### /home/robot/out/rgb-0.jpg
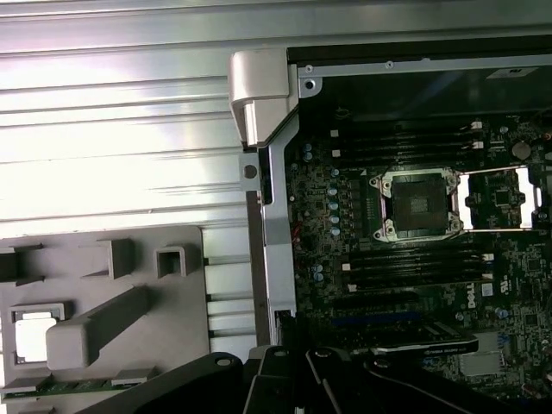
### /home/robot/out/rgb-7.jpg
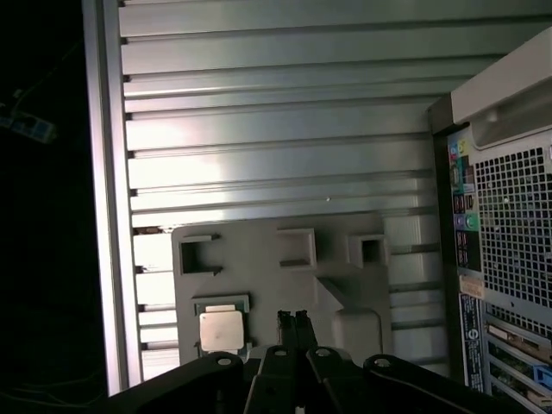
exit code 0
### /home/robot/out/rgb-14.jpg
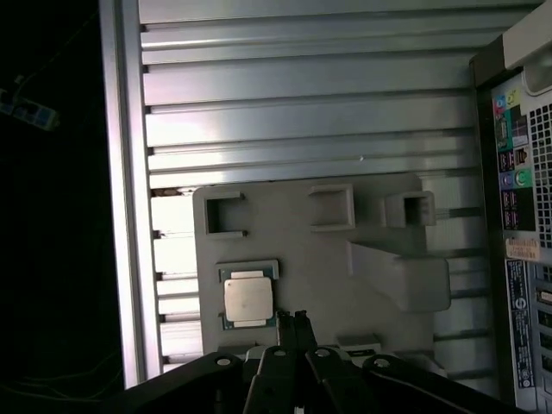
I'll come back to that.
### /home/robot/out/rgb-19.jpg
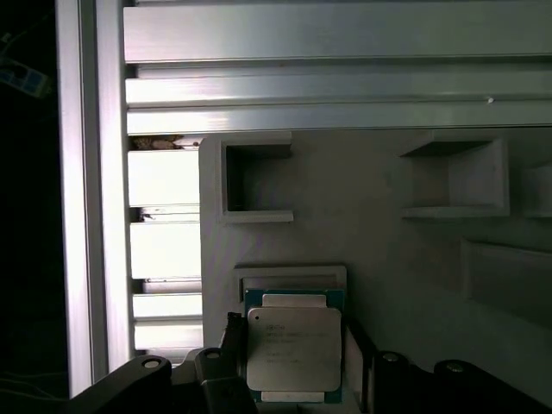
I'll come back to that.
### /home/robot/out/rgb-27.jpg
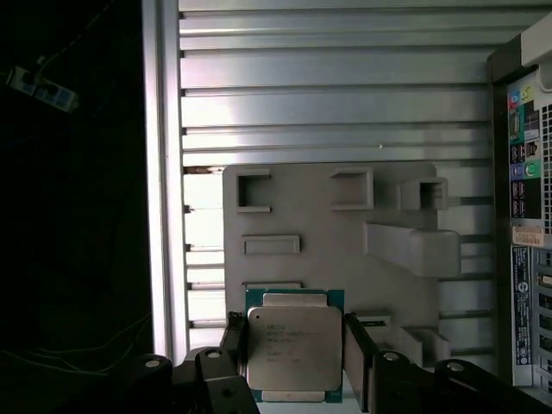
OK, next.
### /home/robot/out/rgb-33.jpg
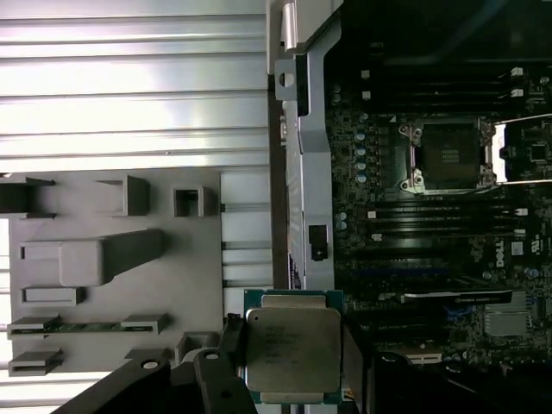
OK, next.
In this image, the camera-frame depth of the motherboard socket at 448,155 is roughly 339 mm.
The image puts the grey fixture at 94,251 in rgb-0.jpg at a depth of 364 mm.
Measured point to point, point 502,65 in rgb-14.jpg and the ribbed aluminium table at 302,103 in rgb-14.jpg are 170 mm apart.
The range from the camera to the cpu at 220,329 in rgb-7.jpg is 332 mm.
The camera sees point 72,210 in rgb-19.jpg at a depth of 187 mm.
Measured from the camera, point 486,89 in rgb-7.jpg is 258 mm away.
